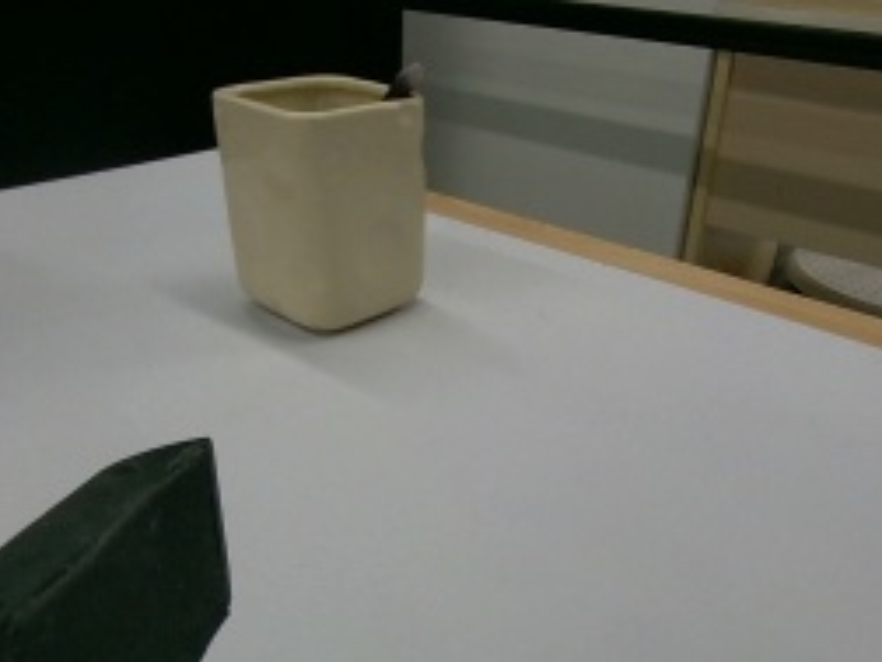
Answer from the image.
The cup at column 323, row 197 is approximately 10 cm in width.
